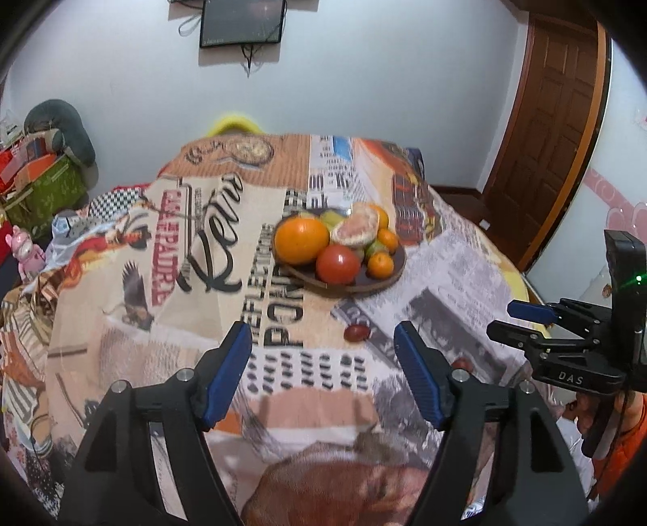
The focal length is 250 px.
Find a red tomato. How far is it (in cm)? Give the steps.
Location: (338, 265)
Edges: (320, 254), (354, 277)
Size in the image = √((354 − 320)² + (277 − 254)²) = 41 px
True size ≈ 4.7 cm
Distance from the camera = focal length × true size / size in the image = 250 × 4.7 / 41 = 28.7 cm
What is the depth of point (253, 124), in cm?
117.1
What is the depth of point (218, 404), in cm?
6.5
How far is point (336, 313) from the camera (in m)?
0.28
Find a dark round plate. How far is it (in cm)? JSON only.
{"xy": [364, 283], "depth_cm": 30.5}
